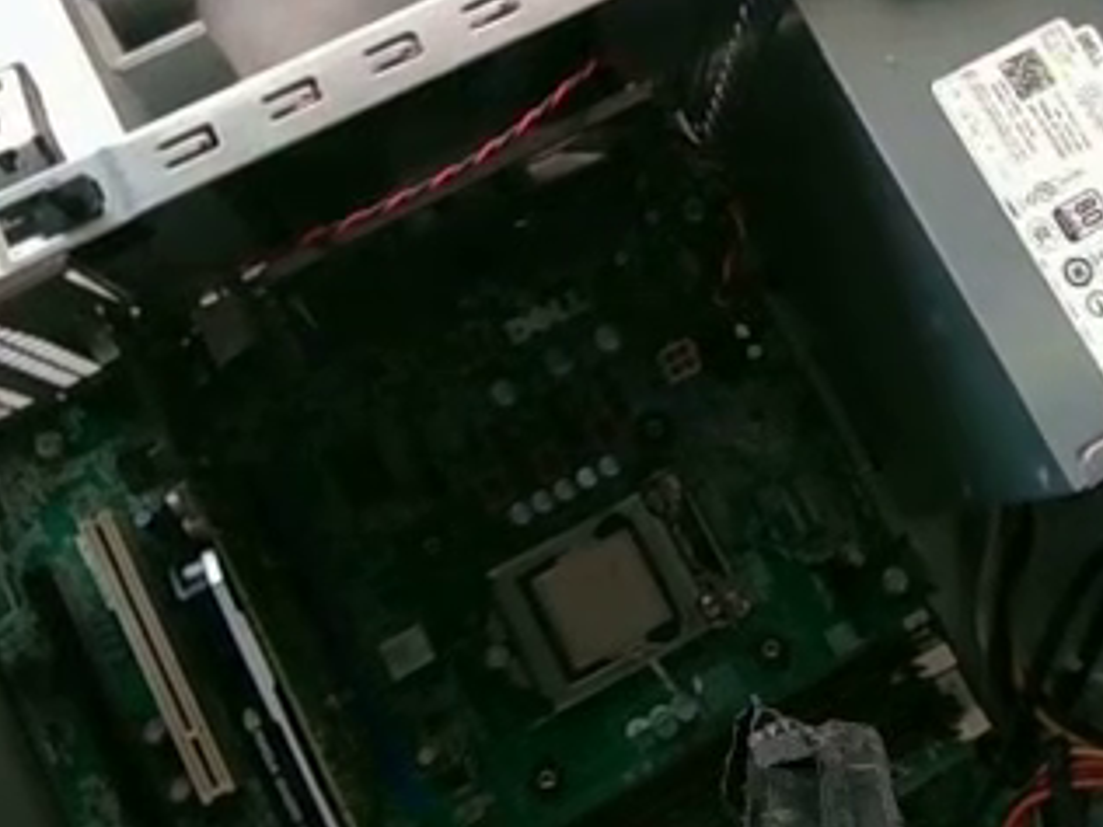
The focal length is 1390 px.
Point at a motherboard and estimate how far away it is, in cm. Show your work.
Pixel: (406, 584)
Edge pixels: (55, 793), (857, 450)
Span in pixels = √((857 − 55)² + (793 − 450)²) = 872 px
Real span ≈ 25.0 cm
Depth = focal length × real span ÷ span in pixels = 1390 × 25.0 ÷ 872 = 39.9 cm
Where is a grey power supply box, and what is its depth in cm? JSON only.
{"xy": [1059, 252], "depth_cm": 30.6}
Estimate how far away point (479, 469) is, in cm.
41.7
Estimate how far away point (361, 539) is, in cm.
40.8
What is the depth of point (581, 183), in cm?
44.1
